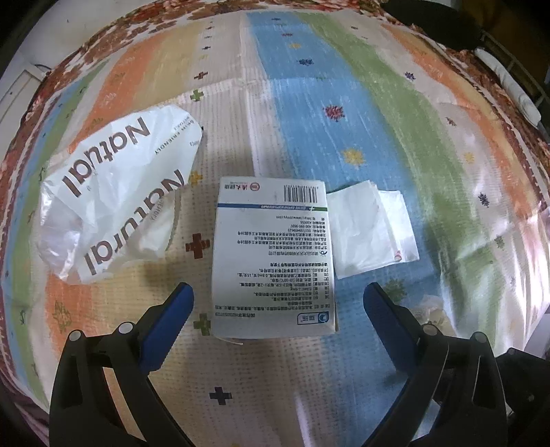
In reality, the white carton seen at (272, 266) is 6.9 cm wide.
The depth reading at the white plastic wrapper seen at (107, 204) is 9.8 cm.
